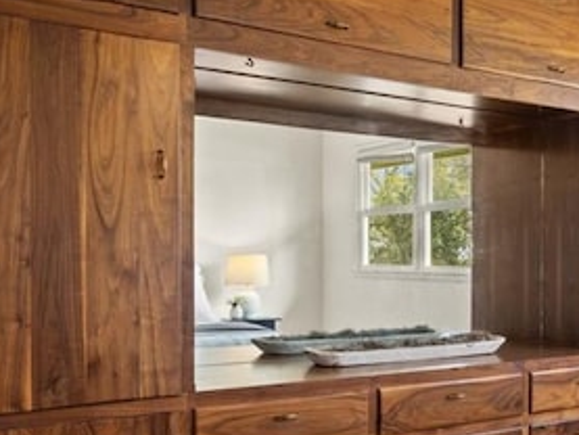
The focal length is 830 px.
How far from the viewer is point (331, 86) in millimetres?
3186

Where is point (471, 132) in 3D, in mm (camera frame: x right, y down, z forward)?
(848, -397, 3821)

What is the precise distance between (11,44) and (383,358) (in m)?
1.68

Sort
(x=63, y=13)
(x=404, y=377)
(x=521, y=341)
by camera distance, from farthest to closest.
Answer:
(x=521, y=341), (x=404, y=377), (x=63, y=13)

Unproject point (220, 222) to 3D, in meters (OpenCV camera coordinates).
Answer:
(-0.24, 0.02, 3.13)

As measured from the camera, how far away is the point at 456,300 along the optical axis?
3779 millimetres

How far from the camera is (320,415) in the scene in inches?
113

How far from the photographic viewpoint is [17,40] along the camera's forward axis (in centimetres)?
251

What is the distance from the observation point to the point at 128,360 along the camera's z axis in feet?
8.57

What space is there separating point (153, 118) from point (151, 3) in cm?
35

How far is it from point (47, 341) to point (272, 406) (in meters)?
0.75

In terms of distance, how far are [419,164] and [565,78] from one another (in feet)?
2.45

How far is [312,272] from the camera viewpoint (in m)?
3.44

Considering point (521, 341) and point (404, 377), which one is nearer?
point (404, 377)

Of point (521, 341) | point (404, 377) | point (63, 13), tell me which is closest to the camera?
point (63, 13)

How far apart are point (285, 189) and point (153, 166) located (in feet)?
2.61

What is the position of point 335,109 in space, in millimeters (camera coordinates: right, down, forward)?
(193, -434, 3411)

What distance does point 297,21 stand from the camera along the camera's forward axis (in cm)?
292

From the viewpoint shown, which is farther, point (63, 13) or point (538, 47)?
point (538, 47)

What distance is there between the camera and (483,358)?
11.1 ft

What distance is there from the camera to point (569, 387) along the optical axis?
11.2 ft

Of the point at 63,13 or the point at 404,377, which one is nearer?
the point at 63,13

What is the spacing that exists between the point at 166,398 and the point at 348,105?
55.3 inches
